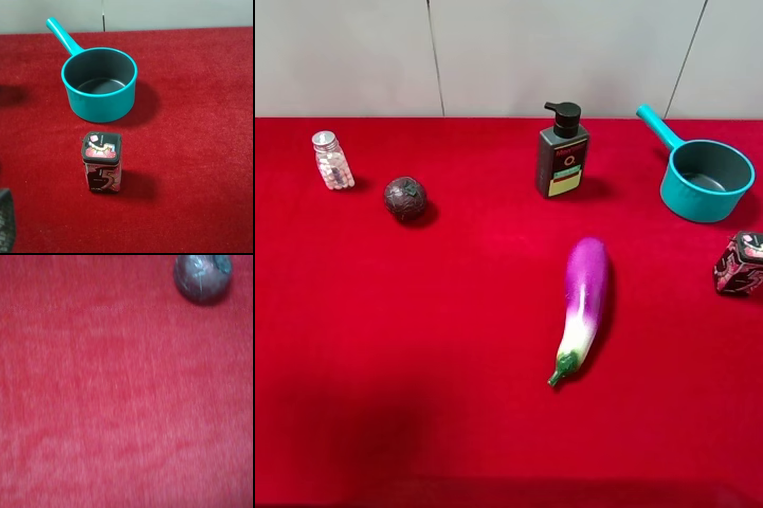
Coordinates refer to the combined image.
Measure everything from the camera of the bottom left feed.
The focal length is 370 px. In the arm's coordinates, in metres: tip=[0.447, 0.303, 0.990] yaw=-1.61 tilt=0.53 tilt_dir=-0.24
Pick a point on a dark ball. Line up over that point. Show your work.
Dark ball: at (202, 276)
Spot straight below the gripper: (83, 461)
Offset right in the image: about 0.117 m
Offset up in the image: about 0.185 m
Image right, in the arm's axes = (cos(yaw), sin(yaw)) = (cos(-1.61), sin(-1.61)) = (-0.039, -0.999)
Image up, in the arm's axes = (-sin(yaw), cos(yaw)) = (0.999, -0.039)
Move = offset right * image right + offset up * image up = 0.117 * (-0.039, -0.999) + 0.185 * (0.999, -0.039) = (0.180, -0.124) m
Goal = tip + move = (0.447, 0.303) + (0.180, -0.124) = (0.627, 0.179) m
Length of the move = sqrt(0.180^2 + (-0.124)^2) = 0.219 m
Lined up before the move (within 0.02 m)? 0.219 >= 0.02, so no
